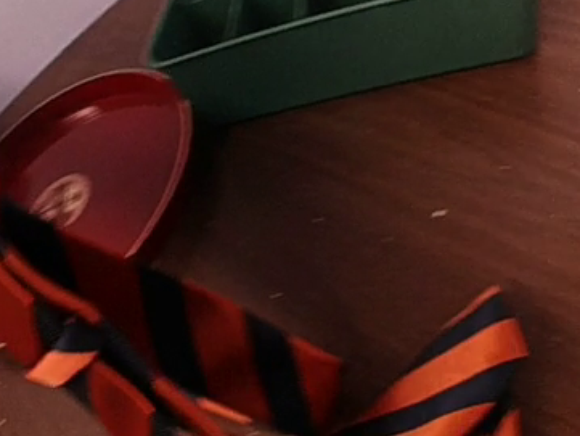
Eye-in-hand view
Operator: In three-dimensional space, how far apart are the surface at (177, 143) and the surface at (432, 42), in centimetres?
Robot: 22.3 cm
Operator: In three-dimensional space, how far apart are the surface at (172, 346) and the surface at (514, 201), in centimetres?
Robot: 21.8 cm
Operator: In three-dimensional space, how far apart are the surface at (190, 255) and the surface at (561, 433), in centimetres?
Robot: 26.5 cm
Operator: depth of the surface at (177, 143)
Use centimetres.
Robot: 45.2 cm
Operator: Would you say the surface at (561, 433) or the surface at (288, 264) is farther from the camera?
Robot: the surface at (288, 264)
